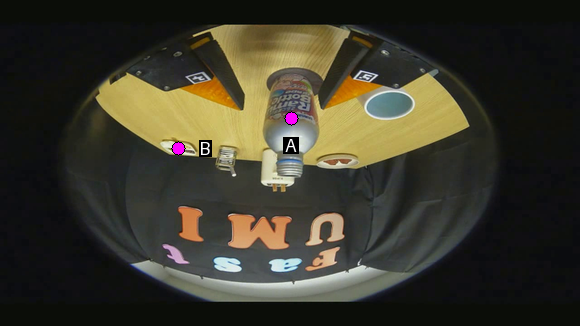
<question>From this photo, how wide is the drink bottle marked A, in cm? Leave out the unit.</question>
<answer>6.3</answer>
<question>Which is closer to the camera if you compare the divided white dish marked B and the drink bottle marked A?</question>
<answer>drink bottle</answer>
